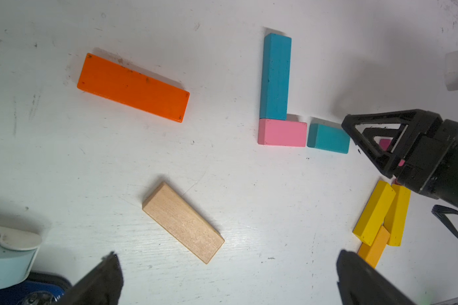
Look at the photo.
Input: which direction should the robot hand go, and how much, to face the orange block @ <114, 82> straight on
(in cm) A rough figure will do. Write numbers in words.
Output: Ten centimetres left, four centimetres up.
